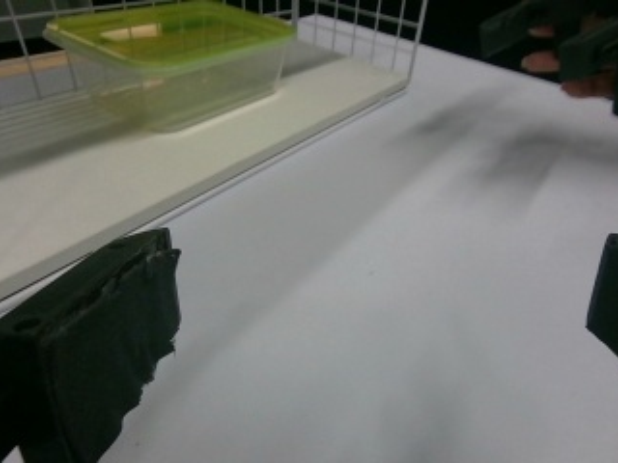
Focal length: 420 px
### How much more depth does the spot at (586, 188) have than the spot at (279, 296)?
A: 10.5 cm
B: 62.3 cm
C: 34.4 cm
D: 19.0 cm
A

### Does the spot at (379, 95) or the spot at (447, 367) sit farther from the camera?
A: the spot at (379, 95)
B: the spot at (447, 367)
A

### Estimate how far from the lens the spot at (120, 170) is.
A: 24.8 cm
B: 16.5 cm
A

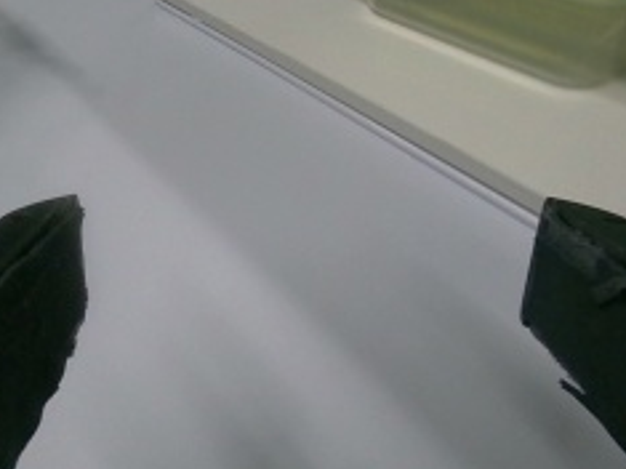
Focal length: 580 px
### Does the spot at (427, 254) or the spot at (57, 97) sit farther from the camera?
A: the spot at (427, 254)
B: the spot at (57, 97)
B

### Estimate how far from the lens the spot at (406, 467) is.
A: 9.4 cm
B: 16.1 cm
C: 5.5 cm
B

